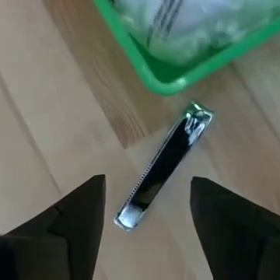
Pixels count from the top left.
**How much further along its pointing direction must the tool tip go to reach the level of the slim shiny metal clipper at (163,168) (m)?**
About 0.029 m

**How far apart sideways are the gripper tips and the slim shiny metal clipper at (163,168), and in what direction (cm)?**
Right by 1.1 cm

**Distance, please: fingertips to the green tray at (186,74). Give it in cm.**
About 4.9 cm

